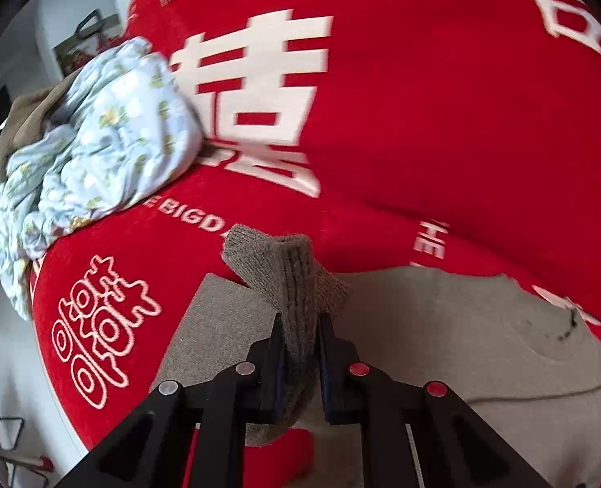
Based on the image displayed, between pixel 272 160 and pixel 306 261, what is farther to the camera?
pixel 272 160

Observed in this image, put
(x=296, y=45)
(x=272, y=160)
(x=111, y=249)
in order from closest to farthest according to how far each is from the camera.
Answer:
(x=296, y=45)
(x=111, y=249)
(x=272, y=160)

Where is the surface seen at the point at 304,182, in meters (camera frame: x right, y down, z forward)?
(0.006, -0.097, 0.389)

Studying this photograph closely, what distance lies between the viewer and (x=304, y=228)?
0.336 metres

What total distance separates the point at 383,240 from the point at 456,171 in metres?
0.125

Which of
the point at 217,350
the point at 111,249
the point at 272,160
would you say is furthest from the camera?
the point at 272,160

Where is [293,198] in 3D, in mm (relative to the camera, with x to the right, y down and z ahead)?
(-10, -68, 369)

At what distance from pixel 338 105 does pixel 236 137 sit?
0.176 metres

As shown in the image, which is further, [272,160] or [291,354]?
[272,160]

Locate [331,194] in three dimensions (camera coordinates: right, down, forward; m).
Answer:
(0.047, -0.074, 0.370)

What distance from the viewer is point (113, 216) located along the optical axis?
1.107ft

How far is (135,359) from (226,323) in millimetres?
117

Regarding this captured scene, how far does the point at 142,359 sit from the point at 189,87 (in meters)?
0.438

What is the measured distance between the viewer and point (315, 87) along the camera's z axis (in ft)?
0.872

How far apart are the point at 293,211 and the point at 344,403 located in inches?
11.95

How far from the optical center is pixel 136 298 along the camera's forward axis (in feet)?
0.804

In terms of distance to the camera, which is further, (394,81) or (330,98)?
(330,98)

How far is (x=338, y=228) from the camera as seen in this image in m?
0.328

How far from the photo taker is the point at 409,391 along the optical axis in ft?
0.224

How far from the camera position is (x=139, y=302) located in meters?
0.243

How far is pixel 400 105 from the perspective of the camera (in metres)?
0.212

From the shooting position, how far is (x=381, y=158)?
24.3 centimetres

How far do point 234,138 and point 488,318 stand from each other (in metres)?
0.412
